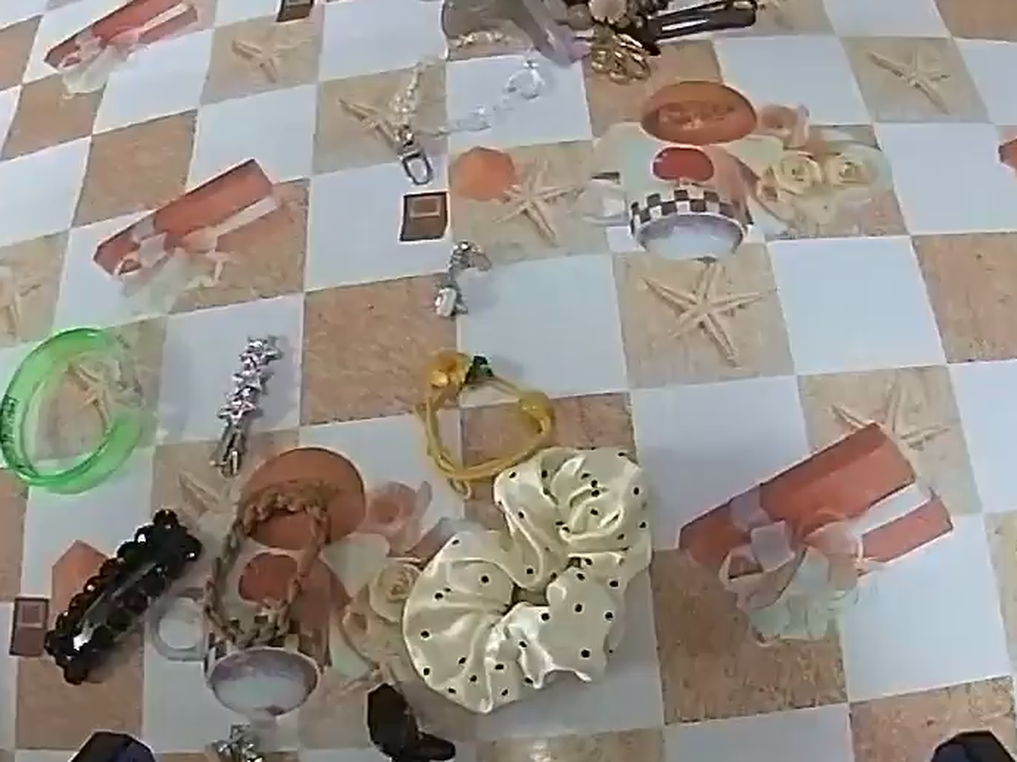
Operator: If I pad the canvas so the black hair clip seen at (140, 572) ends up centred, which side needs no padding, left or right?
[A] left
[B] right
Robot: B
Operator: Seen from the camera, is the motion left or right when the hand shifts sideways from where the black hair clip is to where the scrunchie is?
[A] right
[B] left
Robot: A
